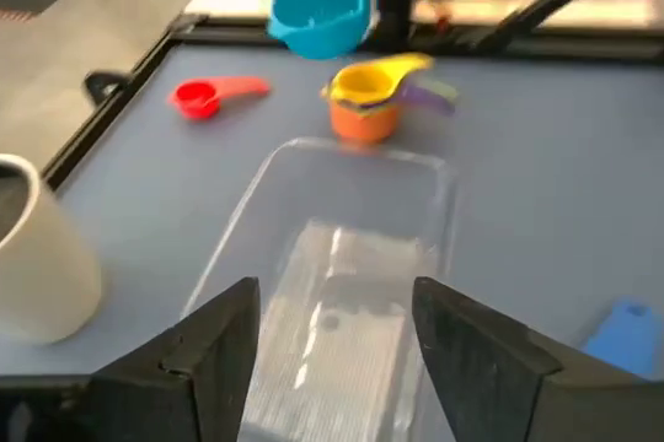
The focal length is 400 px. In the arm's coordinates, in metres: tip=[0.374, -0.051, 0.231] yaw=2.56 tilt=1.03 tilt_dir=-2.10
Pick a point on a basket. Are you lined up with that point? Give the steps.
Basket: at (333, 265)
Where the gripper would land if it went straight down: below the picture
Error right in the picture ~ 0.000 m
Error up in the picture ~ 0.153 m
Picture right, in the arm's axes = (cos(yaw), sin(yaw)) = (cos(2.56), sin(2.56)) = (-0.836, 0.549)
Picture up, in the arm's axes = (-sin(yaw), cos(yaw)) = (-0.549, -0.836)
Move = error right * picture right + error up * picture up = 0.000 * (-0.836, 0.549) + 0.153 * (-0.549, -0.836) = (-0.084, -0.128) m
Goal = tip + move = (0.374, -0.051) + (-0.084, -0.128) = (0.290, -0.179) m
Length of the move = sqrt((-0.084)**2 + (-0.128)**2) = 0.153 m
Lined up (within 0.02 m)? 0.153 >= 0.02, so no
